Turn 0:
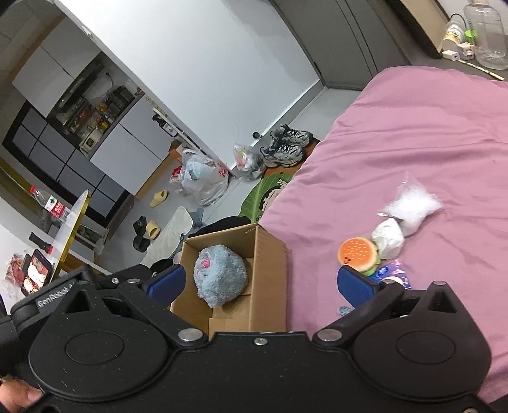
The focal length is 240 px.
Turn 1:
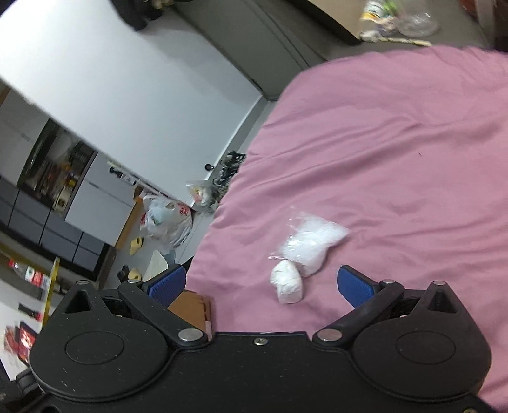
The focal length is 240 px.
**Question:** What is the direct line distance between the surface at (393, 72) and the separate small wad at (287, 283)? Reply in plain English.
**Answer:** Going straight from the surface at (393, 72) to the separate small wad at (287, 283) covers 359 millimeters.

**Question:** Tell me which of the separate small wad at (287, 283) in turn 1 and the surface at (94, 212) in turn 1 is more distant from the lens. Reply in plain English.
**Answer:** Comparing how far the separate small wad at (287, 283) in turn 1 and the surface at (94, 212) in turn 1 are from the camera, the farther is the surface at (94, 212) in turn 1.

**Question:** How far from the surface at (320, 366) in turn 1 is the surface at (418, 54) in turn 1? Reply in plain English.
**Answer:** A string stretched from the surface at (418, 54) in turn 1 to the surface at (320, 366) in turn 1 would measure 451 millimeters.

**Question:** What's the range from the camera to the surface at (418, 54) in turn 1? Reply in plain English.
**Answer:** The camera sees the surface at (418, 54) in turn 1 at a depth of 268 millimeters.

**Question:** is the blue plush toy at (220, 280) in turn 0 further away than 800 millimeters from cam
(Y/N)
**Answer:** N

